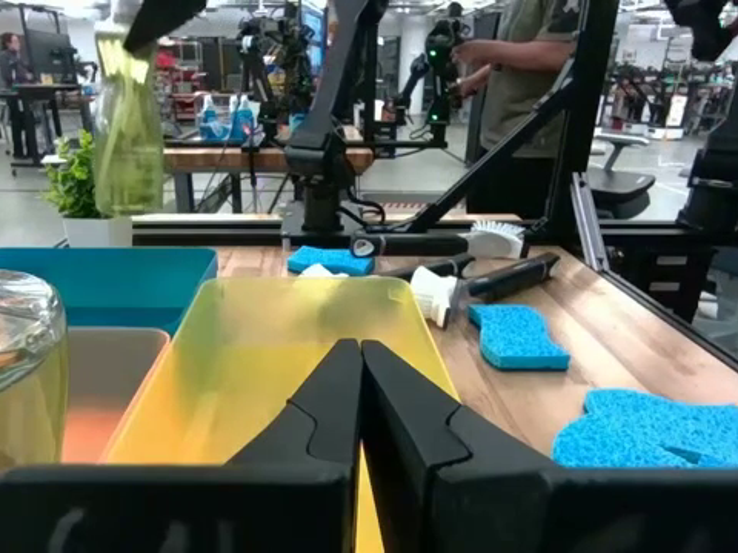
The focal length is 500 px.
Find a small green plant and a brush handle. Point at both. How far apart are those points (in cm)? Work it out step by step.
Small green plant: pixel (68, 194), depth ≈ 69.5 cm
Brush handle: pixel (369, 245), depth ≈ 72.4 cm
Offset in the image plane ≈ 43.1 cm
Depth offset = 72.4 - 69.5 = 2.9 cm
Distance = sqrt(offset in the image plane^2 + depth offset^2) = sqrt(43.1^2 + 2.9^2) = 43.2 cm
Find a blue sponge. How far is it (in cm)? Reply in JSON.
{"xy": [640, 430], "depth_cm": 35.3}
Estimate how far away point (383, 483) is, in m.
0.082
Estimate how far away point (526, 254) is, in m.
0.767
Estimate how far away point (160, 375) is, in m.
0.325
